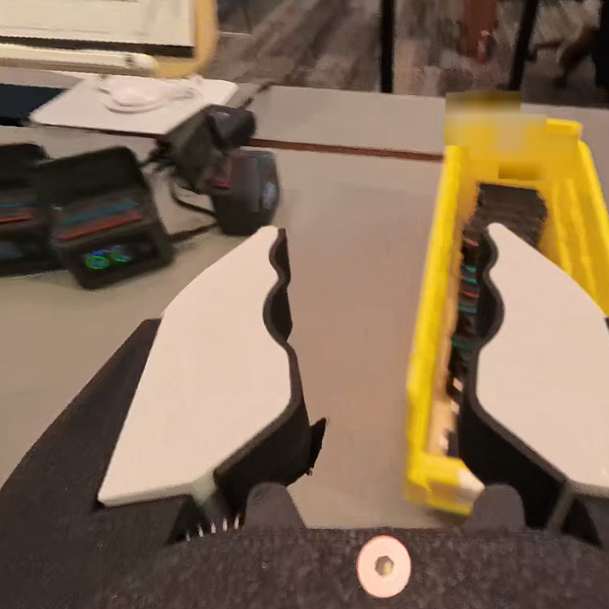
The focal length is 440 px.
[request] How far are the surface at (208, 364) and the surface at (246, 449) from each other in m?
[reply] Around 0.021 metres
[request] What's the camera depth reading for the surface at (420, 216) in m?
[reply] Around 0.421 metres
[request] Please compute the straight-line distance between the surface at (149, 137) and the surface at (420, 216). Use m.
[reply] Around 0.364 metres
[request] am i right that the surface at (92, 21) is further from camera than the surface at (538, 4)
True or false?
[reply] False
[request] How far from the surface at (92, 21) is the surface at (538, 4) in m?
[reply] Around 1.763 metres
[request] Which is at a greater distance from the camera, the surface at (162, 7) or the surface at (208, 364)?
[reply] The surface at (162, 7)
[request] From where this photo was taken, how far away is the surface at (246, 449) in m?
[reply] Around 0.071 metres
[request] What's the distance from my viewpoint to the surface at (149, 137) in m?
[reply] Around 0.576 metres
